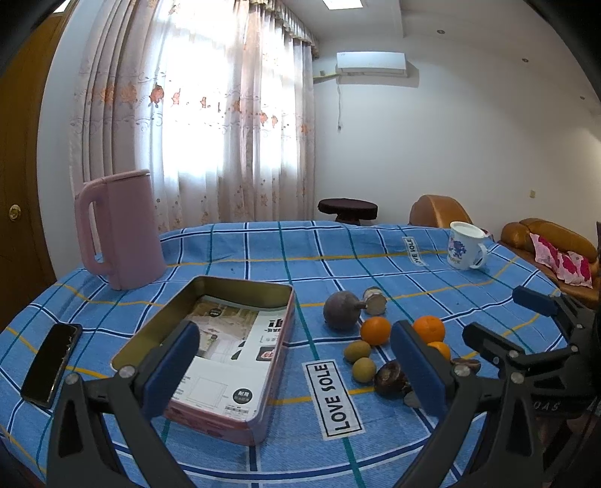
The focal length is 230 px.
Looking through the camera, the spot at pixel 437,237 is about 53.2 cm away.
Looking at the spot at pixel 351,377 and the spot at pixel 425,160, the camera sits closer to the spot at pixel 351,377.
The distance from the camera to the spot at pixel 281,152 comes out to 200.4 cm.
The estimated depth of the spot at pixel 139,250 from the camera is 35.4 cm.
